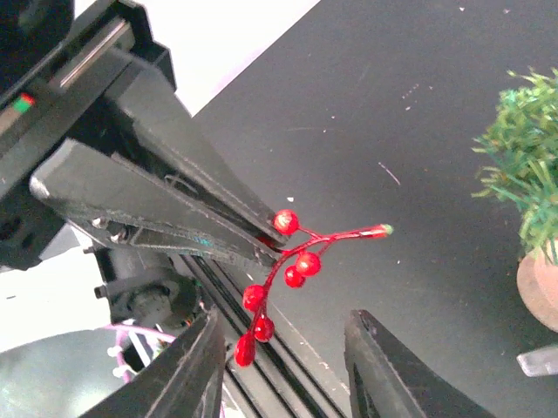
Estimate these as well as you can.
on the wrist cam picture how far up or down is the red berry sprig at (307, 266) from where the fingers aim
Up by 0.003 m.
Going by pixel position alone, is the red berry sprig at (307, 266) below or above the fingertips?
Above.
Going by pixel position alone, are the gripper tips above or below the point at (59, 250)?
Below.
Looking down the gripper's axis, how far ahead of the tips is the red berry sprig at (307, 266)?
0.026 m.
